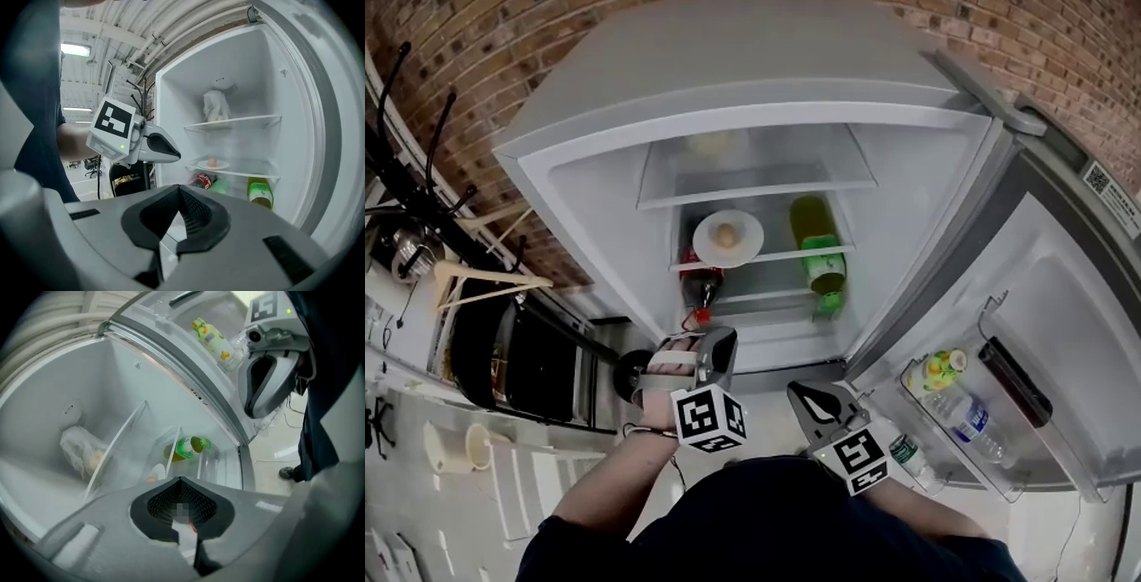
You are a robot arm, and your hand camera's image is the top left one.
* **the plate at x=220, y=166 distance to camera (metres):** 0.384
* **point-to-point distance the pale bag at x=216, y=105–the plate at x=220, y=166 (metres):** 0.308
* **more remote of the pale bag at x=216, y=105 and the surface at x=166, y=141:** pale bag at x=216, y=105
